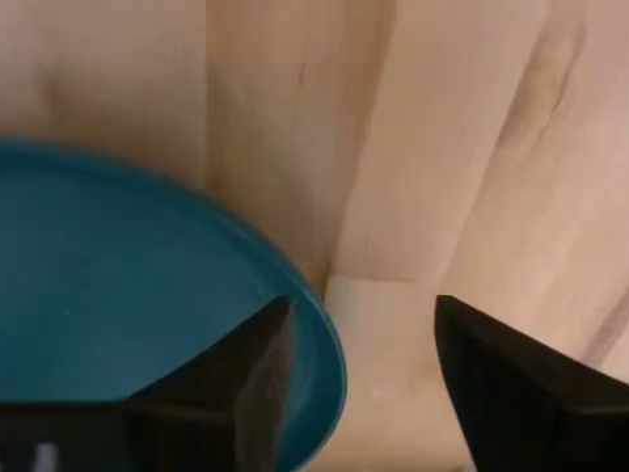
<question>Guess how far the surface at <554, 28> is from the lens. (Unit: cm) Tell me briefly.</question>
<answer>I'd estimate 10.3 cm.</answer>
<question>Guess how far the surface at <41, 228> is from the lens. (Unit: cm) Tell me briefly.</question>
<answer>I'd estimate 12.0 cm.</answer>
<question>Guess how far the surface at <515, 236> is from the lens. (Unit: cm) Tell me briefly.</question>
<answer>I'd estimate 14.1 cm.</answer>
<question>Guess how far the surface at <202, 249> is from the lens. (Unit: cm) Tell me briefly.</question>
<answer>I'd estimate 12.8 cm.</answer>
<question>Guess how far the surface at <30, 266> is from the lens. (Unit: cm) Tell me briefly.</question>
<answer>I'd estimate 12.8 cm.</answer>
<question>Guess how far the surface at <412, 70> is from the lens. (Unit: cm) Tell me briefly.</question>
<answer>I'd estimate 10.9 cm.</answer>
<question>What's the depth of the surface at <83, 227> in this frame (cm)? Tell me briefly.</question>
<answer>12.0 cm from the camera.</answer>
